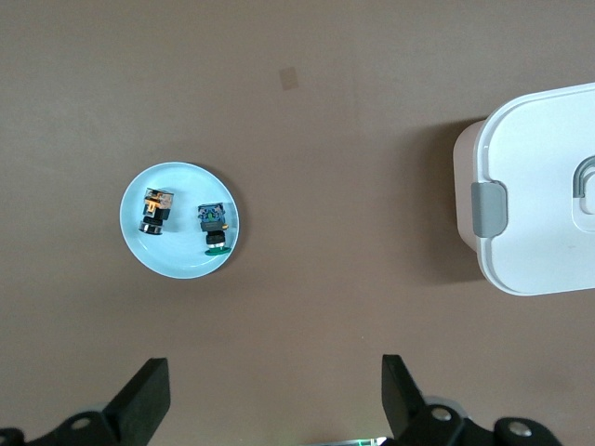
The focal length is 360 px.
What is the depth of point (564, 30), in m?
0.505
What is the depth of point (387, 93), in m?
0.526
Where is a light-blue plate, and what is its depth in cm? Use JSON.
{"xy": [181, 259], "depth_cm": 58.5}
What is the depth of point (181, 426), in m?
0.660
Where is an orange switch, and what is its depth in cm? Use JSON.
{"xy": [156, 210], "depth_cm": 53.4}
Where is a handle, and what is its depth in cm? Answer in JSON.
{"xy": [578, 180], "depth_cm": 40.0}
